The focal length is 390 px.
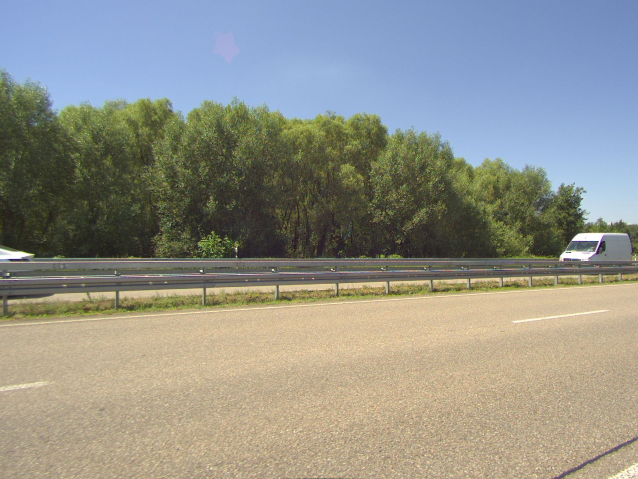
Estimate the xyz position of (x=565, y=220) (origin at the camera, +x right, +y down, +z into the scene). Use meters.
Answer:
(35.95, -2.58, 56.91)

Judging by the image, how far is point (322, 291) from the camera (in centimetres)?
1189

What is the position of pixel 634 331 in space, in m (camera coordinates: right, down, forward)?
(5.66, 1.59, 6.98)

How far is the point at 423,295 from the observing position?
1145 cm

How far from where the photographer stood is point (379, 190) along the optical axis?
1458 inches

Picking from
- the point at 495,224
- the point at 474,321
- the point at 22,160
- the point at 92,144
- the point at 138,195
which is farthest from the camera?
the point at 495,224

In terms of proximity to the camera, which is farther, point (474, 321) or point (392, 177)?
point (392, 177)

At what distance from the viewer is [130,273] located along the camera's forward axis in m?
9.39

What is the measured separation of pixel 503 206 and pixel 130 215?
1698 inches

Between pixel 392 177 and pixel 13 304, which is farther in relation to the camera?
pixel 392 177

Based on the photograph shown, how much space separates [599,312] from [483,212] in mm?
34589

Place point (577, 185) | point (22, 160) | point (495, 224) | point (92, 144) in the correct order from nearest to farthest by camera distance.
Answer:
point (22, 160) → point (92, 144) → point (495, 224) → point (577, 185)

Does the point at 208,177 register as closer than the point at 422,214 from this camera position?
Yes

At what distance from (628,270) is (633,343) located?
21985 mm

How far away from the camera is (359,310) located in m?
8.69

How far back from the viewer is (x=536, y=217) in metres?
48.0

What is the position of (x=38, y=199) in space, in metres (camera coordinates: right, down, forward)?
(-17.81, -2.42, 25.12)

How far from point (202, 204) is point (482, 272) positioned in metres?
19.2

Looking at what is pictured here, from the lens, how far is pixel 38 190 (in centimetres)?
2373

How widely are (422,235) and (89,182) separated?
26767 millimetres

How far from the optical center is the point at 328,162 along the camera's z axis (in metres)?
37.3

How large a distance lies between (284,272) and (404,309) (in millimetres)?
3484

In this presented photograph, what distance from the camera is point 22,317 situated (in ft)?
24.0
